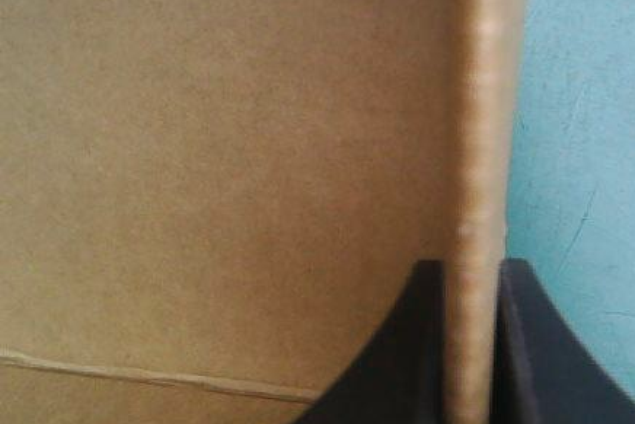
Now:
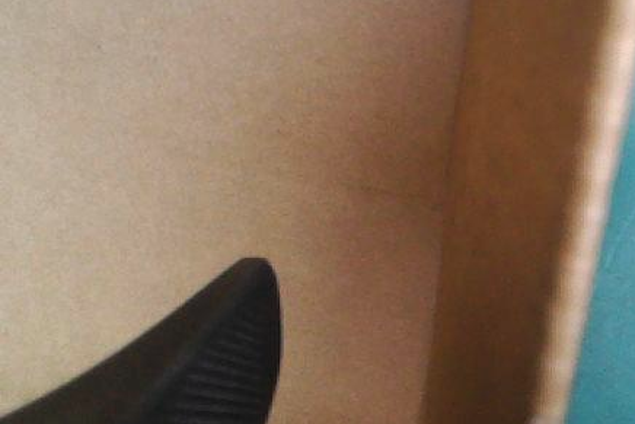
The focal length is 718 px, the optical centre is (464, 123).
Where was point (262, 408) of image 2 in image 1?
on the gripper
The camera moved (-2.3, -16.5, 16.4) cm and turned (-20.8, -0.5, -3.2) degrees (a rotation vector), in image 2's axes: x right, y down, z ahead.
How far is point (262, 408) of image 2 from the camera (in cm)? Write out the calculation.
Match in image 1: it moves with the camera, so can't triangulate
Depth by eye ~ 11.3 cm
